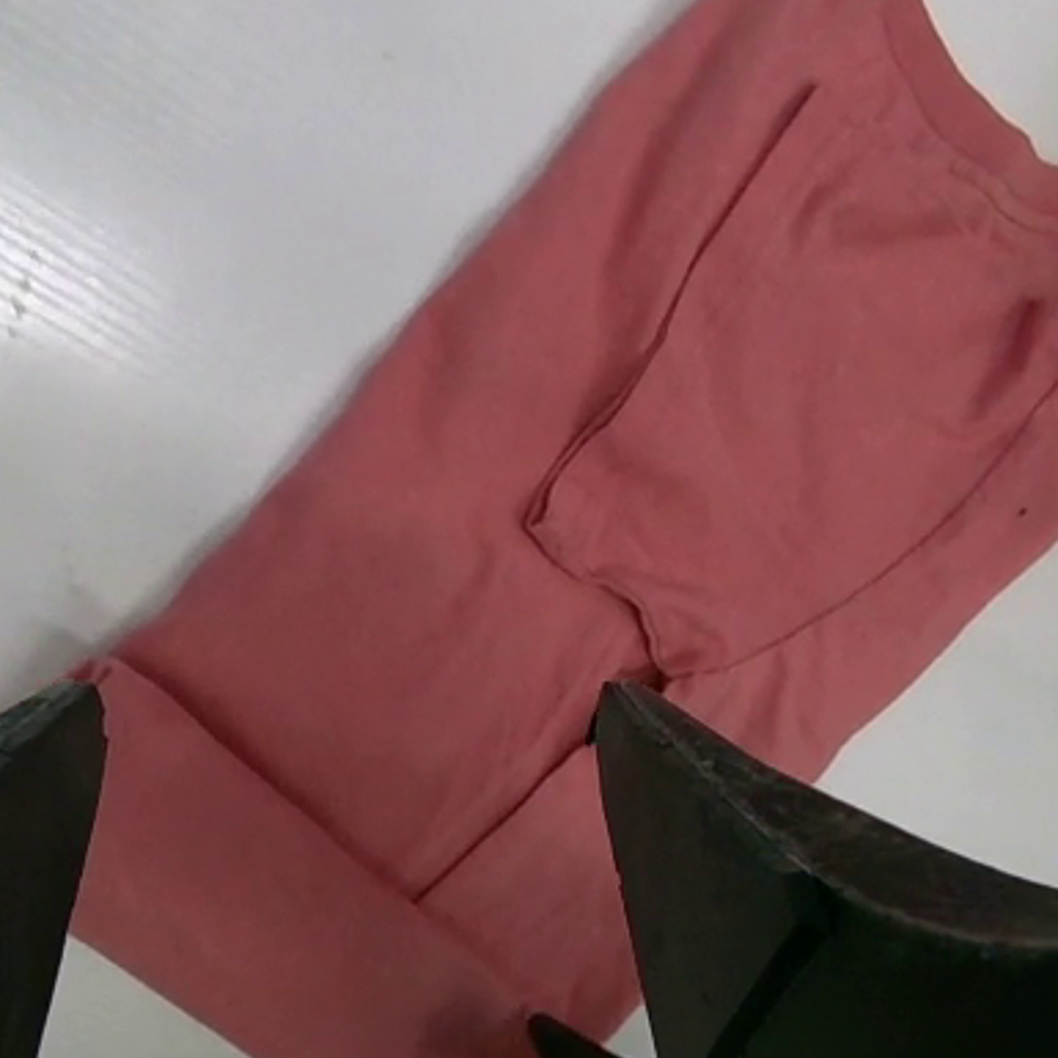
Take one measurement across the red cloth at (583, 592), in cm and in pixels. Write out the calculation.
Actual span ≈ 43.0 cm
Edge pixels: (214, 1027), (994, 110)
Apparent span = √((994 − 214)² + (1027 − 110)²) = 1204 px
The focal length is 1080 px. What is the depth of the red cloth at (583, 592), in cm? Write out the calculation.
Distance = focal length × actual span / apparent span = 1080 × 43.0 / 1204 = 38.6 cm
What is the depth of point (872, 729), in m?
0.44
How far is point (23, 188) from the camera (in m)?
0.31
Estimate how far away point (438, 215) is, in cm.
34.6
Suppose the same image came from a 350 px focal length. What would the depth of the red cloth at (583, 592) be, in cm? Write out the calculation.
Distance = focal length × actual span / apparent span = 350 × 43.0 / 1204 = 12.5 cm
